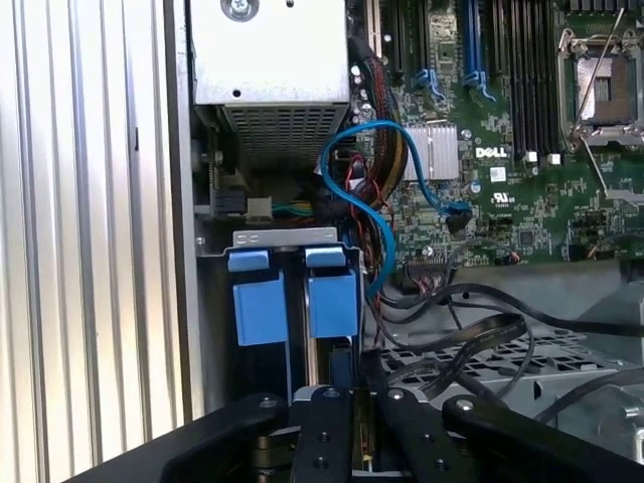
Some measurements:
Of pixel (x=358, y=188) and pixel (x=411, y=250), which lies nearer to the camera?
Pixel (x=358, y=188).
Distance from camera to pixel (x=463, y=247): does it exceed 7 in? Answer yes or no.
Yes.
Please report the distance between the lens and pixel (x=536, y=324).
Approx. 13.1 in.
